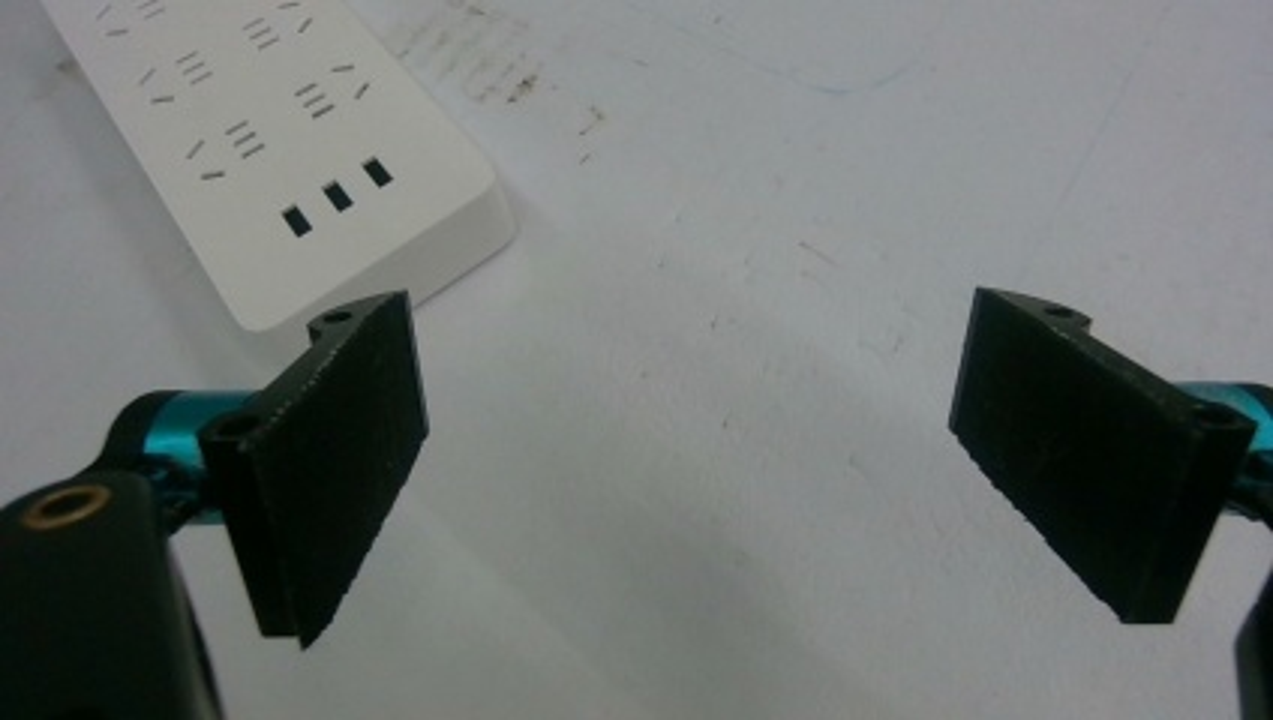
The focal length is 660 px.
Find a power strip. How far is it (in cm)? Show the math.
Pixel: (328, 187)
Edge pixels: (162, 193), (387, 56)
Apparent size = √((387 − 162)² + (193 − 56)²) = 263 px
Physical size ≈ 8.4 cm
Distance from the camera = focal length × physical size / apparent size = 660 × 8.4 / 263 = 21.1 cm
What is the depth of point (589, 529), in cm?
18.3
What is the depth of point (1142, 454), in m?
0.073
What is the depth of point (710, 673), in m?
0.167
